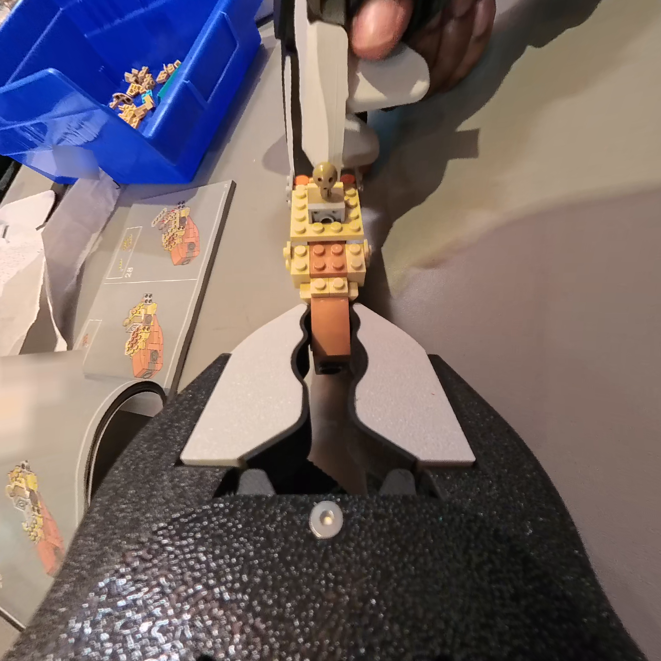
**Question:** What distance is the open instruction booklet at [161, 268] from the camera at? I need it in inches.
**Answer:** 9.2 inches.

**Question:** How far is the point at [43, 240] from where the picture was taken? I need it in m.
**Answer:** 0.255 metres.

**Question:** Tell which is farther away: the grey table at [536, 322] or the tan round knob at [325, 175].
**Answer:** The grey table.

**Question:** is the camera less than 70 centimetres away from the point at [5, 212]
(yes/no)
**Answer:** Yes.

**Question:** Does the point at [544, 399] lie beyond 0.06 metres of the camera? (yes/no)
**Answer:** Yes.

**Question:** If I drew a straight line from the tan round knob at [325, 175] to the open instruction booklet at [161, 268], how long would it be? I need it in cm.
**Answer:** 18.9 centimetres.

